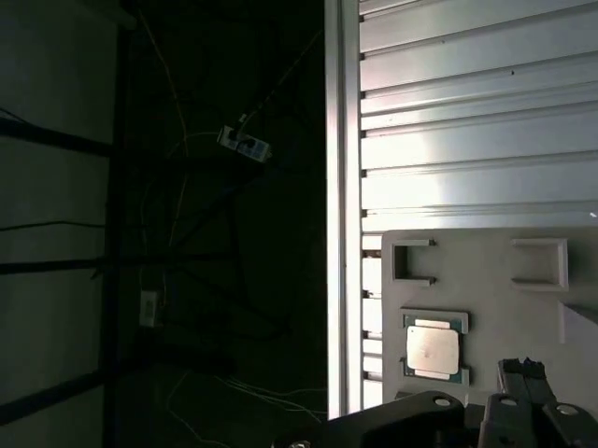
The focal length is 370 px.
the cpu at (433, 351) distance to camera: 0.30 m.
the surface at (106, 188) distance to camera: 1.52 m.
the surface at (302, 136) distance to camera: 1.24 m.
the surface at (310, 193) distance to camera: 1.22 m.
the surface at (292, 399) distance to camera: 1.22 m.
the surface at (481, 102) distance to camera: 0.31 m.
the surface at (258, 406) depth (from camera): 1.28 m.
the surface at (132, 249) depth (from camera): 1.58 m.
